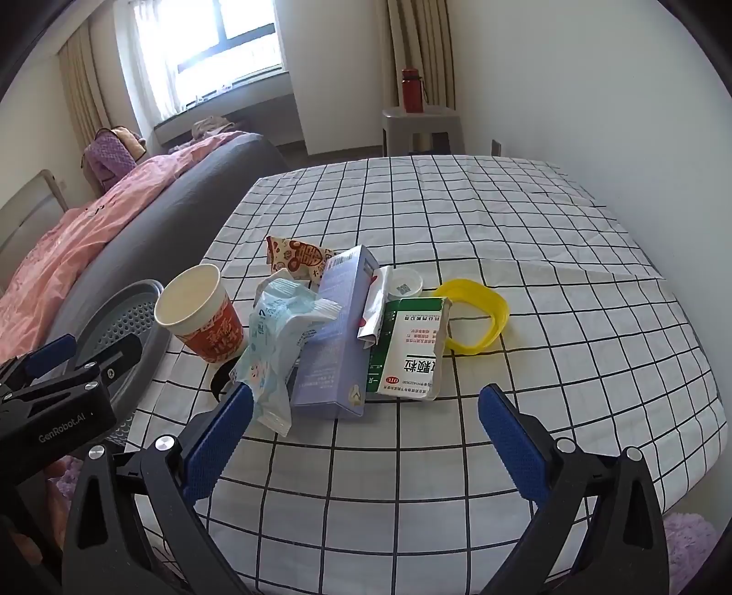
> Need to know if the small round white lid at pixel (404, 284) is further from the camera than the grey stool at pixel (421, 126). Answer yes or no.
No.
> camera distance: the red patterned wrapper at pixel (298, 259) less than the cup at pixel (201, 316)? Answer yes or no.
No.
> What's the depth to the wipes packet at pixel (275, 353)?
Maybe 17.4cm.
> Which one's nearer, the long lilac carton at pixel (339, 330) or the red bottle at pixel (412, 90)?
Should be the long lilac carton.
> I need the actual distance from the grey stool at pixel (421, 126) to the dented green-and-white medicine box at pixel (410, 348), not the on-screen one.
About 94.8cm apart.
